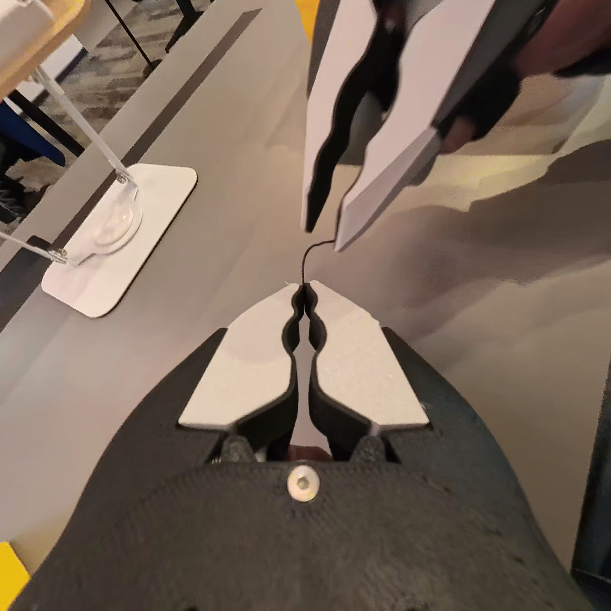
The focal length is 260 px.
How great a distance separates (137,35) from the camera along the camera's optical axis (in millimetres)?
3027

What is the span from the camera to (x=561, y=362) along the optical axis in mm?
156

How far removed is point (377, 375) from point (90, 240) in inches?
17.13

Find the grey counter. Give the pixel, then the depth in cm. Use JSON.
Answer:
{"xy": [231, 165], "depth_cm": 33.2}

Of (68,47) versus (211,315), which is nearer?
(211,315)

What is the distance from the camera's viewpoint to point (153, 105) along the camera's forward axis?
47.3 cm

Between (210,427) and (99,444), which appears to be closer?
(210,427)

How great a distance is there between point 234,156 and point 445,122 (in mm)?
309

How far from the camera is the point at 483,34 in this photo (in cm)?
8.6

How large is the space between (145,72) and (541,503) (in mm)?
3632

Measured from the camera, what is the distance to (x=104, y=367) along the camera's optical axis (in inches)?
10.41

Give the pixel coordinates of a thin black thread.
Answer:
(303, 266)

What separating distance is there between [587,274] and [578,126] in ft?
0.453

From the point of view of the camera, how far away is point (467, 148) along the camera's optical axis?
235 mm

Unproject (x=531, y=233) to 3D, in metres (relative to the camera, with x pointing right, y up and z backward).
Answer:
(0.167, 0.053, -0.190)

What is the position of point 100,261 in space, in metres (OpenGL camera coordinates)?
(-0.263, 0.057, -0.329)

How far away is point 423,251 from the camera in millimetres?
210

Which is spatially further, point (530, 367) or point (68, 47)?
point (68, 47)

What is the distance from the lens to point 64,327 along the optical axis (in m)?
0.307
